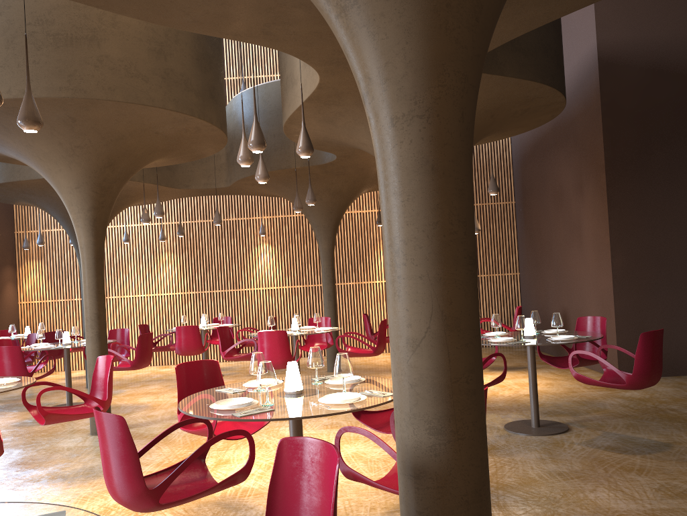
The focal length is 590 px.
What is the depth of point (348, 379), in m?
4.78
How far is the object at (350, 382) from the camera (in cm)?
479.7
